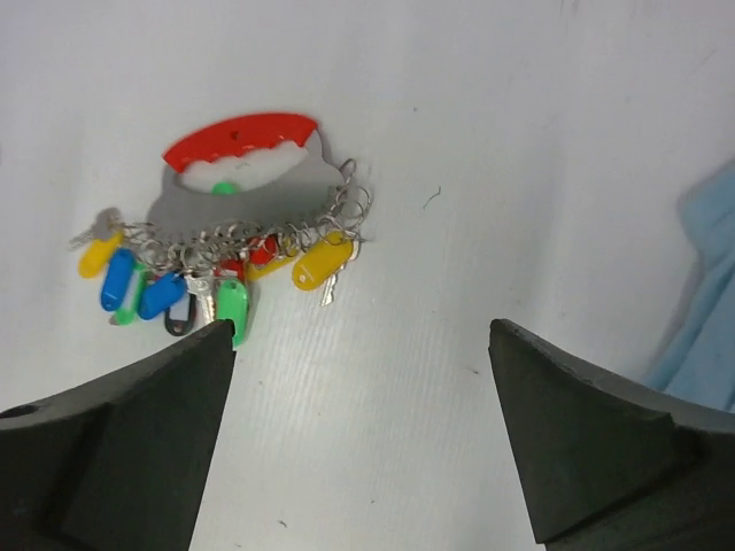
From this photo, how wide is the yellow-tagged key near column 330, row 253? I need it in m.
Probably around 0.022 m.

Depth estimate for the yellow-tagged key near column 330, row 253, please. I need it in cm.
Depth: 29.3 cm.

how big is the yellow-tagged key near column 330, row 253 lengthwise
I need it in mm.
It's 47 mm long.

